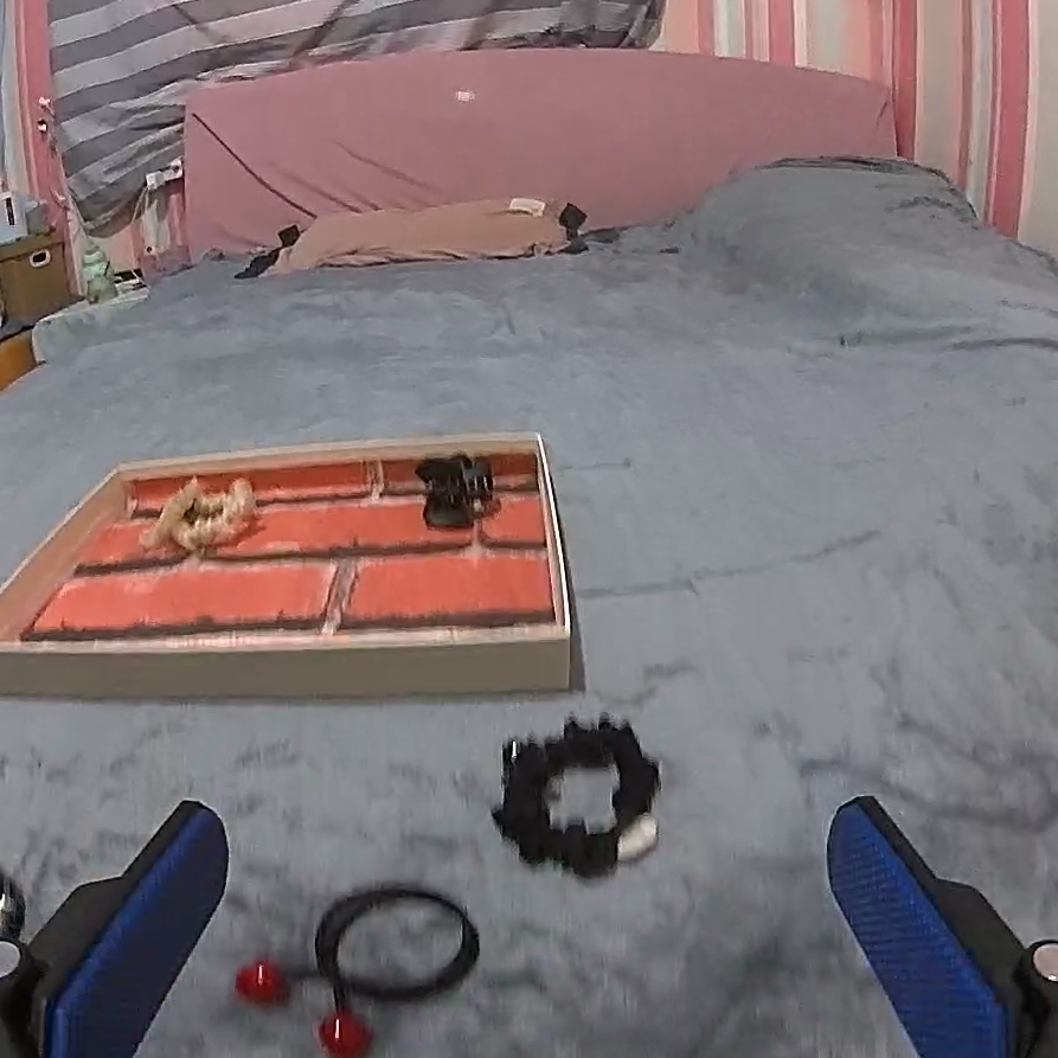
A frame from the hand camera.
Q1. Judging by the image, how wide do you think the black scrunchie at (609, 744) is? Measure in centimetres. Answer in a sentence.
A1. That'd be about 5.7 cm.

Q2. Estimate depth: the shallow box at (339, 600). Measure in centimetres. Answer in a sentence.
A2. It's 40.3 cm away.

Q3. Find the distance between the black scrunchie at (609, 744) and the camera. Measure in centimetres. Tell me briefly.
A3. 28.9 cm, roughly.

